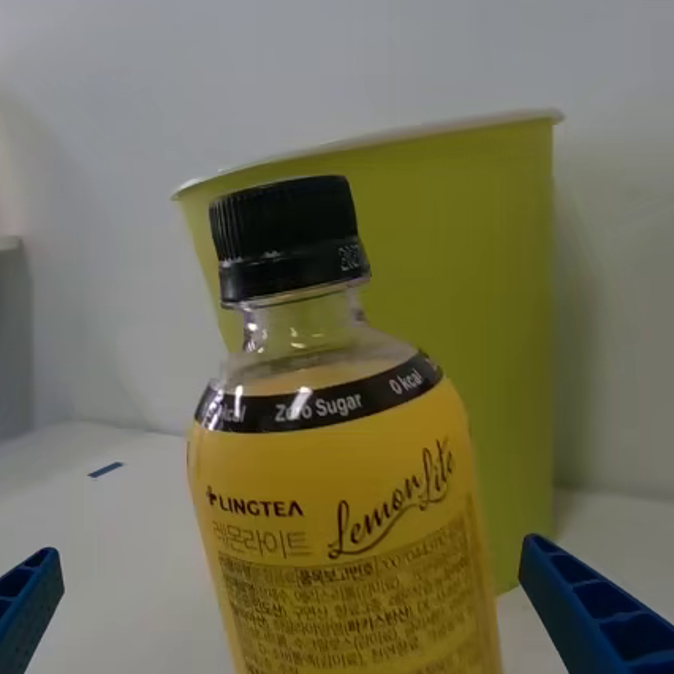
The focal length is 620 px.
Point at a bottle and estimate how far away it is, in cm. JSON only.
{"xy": [334, 499], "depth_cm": 11.1}
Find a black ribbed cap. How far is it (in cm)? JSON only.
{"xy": [295, 231], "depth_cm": 11.7}
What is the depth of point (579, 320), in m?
0.38
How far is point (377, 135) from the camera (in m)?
0.24
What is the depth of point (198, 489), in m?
0.13
